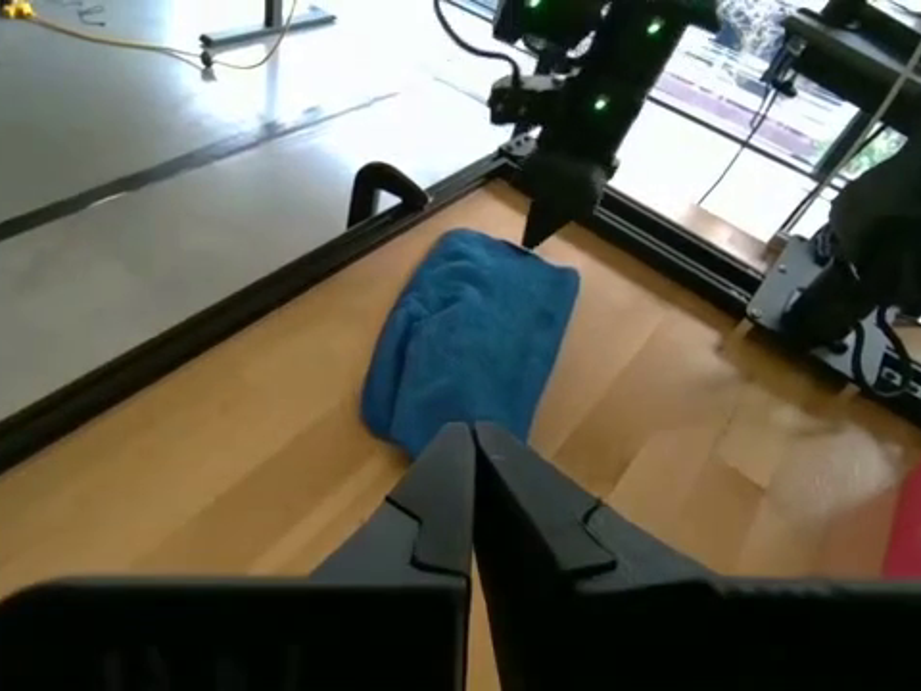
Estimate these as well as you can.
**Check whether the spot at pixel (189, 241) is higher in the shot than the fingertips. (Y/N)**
Y

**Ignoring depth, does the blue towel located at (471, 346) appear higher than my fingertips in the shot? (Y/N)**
Y

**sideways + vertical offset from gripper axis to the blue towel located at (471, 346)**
0.041 meters right and 0.113 meters down

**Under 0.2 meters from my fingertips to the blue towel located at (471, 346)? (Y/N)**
N

